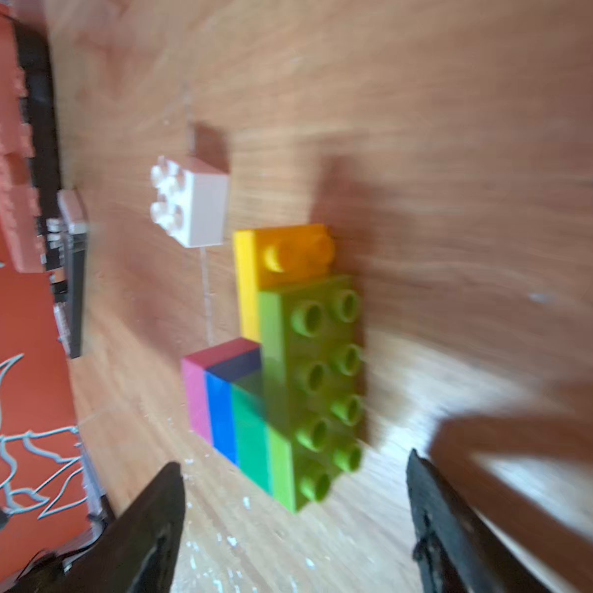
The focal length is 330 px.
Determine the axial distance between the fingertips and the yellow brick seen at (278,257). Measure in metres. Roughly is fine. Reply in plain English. The approach-axis offset between the TCP and the yellow brick seen at (278,257) is 0.03 metres.
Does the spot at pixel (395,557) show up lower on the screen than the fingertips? Yes.
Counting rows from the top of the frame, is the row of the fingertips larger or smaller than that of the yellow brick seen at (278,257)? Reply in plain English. The row number is larger for the fingertips.
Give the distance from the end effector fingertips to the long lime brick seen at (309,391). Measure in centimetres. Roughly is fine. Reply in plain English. From the fingertips, the distance to the long lime brick seen at (309,391) comes to 2 centimetres.
